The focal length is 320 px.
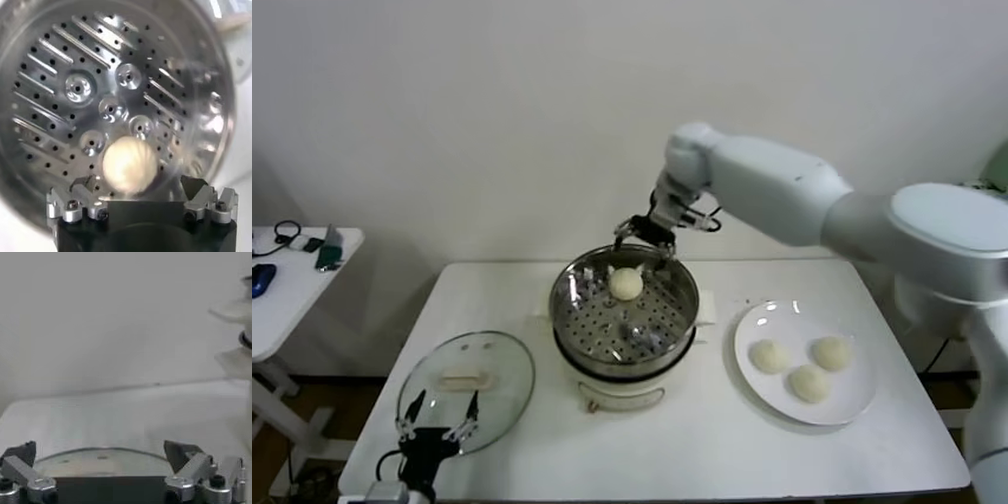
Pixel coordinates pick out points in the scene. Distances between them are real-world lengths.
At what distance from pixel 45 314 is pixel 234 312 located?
16.14 inches

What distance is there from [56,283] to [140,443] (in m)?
0.357

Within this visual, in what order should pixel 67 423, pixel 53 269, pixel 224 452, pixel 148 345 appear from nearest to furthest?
pixel 224 452 < pixel 67 423 < pixel 53 269 < pixel 148 345

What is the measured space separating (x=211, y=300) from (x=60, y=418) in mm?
375

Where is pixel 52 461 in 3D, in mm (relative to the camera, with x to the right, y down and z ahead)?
(-103, 116, 437)

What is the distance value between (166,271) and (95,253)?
0.460 feet

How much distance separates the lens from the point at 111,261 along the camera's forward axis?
2.023 feet

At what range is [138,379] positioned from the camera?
2.291 feet

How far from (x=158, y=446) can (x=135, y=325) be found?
0.921 ft

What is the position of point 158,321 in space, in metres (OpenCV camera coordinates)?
(0.063, -0.115, 0.661)

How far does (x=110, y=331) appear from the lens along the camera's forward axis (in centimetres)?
66.0

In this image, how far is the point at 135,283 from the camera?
63.4 centimetres

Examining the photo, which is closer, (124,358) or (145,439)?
(145,439)

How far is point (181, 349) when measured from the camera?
2.243 feet

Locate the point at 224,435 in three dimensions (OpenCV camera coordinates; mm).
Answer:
(140, 83, 487)

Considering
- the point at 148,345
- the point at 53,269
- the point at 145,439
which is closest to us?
the point at 145,439

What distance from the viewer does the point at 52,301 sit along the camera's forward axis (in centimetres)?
63.1

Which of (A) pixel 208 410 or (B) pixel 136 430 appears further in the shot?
(A) pixel 208 410

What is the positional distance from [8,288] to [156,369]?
0.348m

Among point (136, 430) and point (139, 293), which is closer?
point (136, 430)

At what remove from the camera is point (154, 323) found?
0.662 m

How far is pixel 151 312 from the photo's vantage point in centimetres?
65.4

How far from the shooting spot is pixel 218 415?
0.547m
